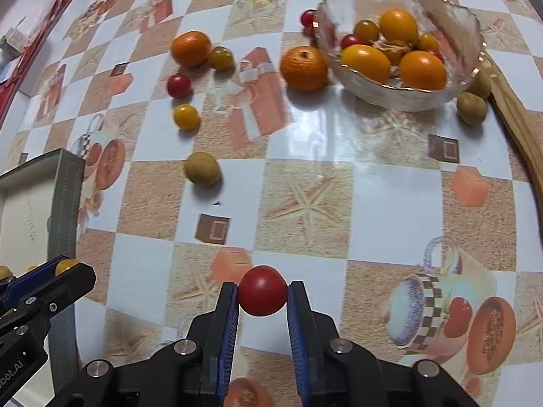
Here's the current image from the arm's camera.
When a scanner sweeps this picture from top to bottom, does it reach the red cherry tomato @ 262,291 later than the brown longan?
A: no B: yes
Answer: B: yes
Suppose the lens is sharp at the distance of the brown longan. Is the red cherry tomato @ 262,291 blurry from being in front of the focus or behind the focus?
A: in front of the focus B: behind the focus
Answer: A: in front of the focus
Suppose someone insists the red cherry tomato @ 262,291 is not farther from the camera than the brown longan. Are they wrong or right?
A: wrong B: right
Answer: B: right
